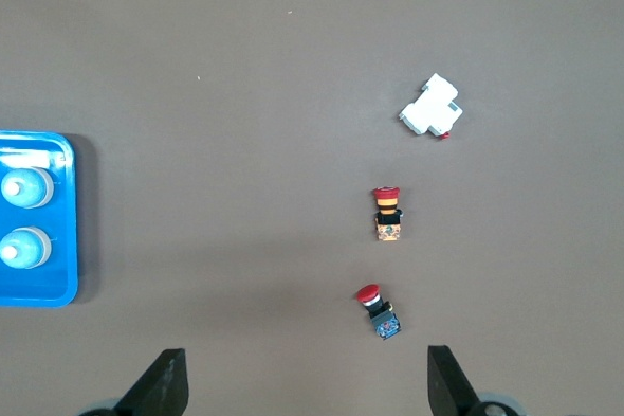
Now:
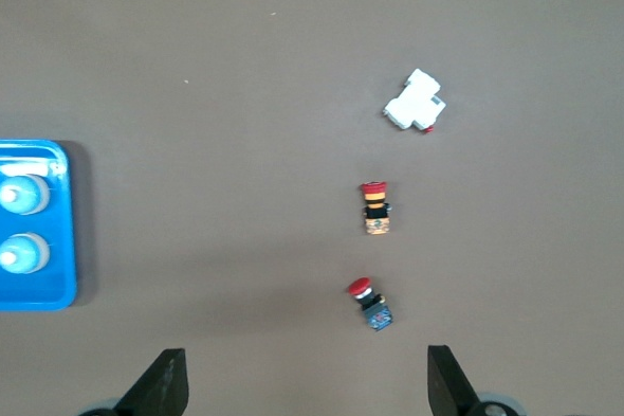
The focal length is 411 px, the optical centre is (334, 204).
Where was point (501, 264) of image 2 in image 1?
[513, 275]
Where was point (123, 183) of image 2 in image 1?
[129, 180]
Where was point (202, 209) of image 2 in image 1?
[210, 208]
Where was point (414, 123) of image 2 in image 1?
[429, 129]
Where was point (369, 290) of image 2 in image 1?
[378, 297]
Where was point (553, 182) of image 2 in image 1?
[569, 194]
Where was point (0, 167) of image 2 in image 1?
[4, 159]
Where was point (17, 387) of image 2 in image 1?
[13, 385]
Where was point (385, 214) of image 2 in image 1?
[397, 220]
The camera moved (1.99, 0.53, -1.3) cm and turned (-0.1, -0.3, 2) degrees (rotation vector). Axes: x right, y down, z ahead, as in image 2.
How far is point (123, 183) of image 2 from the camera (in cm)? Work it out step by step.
Match in image 1: (129, 180)
Lens distortion: small
Corrected for the turn = (129, 180) rotated by (0.1, 0.3, -2) degrees = (131, 186)
Shift in x = 131 − 123 = 8 px, too small to triangulate
Estimated depth ≈ 64.2 cm
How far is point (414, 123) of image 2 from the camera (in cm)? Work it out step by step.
Match in image 1: (429, 129)
Lens distortion: small
Corrected for the turn = (429, 129) rotated by (0.1, 0.3, -2) degrees = (429, 125)
Shift in x = 429 − 414 = 15 px
Pixels from centre = 429 − 334 = 95 px
Depth = (focal length × move right − pixels from centre × move ahead) ÷ shift = (411 × 1.99 − 95 × (-1.3)) ÷ 15 = (817.89 − (-123.5)) ÷ 15 = 941.39 ÷ 15 = 62.8 cm
